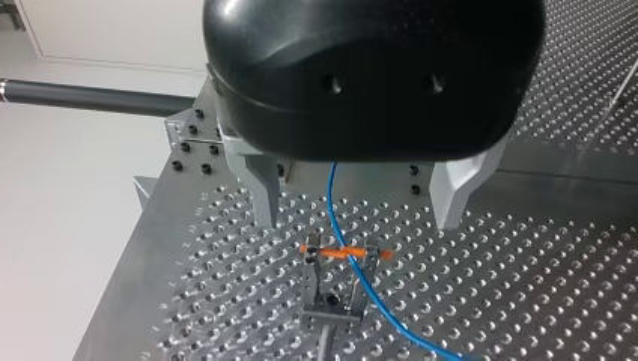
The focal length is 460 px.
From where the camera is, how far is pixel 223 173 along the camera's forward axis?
460mm

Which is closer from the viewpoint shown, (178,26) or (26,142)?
(26,142)

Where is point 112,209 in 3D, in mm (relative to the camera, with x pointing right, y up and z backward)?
(-619, -44, -1341)

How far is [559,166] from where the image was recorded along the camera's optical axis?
502 millimetres

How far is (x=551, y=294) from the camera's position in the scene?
38.3 cm

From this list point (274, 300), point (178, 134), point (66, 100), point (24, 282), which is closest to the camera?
point (274, 300)

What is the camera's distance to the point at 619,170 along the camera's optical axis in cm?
50.3

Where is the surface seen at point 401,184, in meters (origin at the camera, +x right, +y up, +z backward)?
(0.078, 0.011, -0.466)

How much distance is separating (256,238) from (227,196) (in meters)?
0.06

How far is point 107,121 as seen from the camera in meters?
1.60

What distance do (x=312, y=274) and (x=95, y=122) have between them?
5.334 ft

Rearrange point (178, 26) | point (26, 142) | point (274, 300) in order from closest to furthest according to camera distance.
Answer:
point (274, 300) < point (26, 142) < point (178, 26)

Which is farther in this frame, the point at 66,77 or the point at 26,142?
the point at 66,77

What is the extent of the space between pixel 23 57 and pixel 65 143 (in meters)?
0.57

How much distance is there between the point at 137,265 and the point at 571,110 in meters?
0.54

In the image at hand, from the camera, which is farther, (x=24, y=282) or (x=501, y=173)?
(x=24, y=282)

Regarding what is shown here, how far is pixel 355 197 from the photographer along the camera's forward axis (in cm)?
44.8

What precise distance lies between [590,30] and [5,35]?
2158 mm

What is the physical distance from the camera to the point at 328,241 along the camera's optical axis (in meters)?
0.41

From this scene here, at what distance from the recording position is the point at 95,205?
1.35m

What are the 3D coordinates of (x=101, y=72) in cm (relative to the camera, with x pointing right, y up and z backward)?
(-85.2, 46.7, -175.8)

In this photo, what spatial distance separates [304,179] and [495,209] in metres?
0.19

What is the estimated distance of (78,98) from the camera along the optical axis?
0.59m
